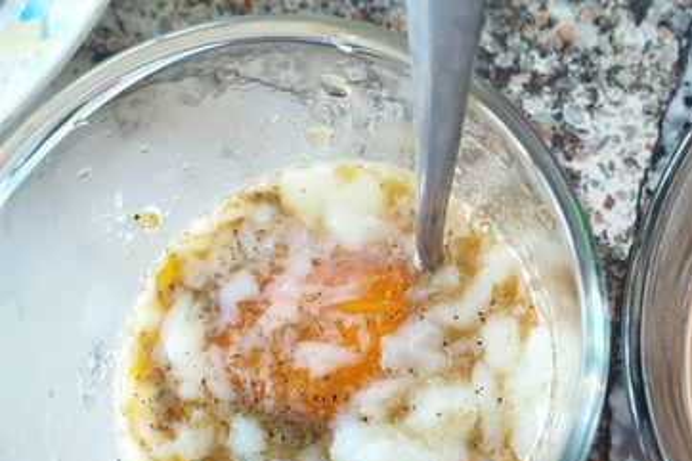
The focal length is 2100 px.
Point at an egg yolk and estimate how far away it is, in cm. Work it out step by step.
Pixel: (316, 320)
Opposite edges: (239, 393), (406, 270)
Span in the image = sqrt((406 - 239)**2 + (393 - 270)**2) = 207 px
Actual span ~ 3.2 cm
Depth = focal length * actual span / span in the image = 2100 * 3.2 / 207 = 32.5 cm
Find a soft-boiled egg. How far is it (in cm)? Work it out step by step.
Pixel: (331, 381)
Opposite edges: (129, 446), (538, 316)
Span in the image = sqrt((538 - 129)**2 + (446 - 316)**2) = 429 px
Actual span ~ 6.6 cm
Depth = focal length * actual span / span in the image = 2100 * 6.6 / 429 = 32.3 cm
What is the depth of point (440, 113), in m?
0.270
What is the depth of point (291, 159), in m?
0.332
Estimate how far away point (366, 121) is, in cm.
32.3
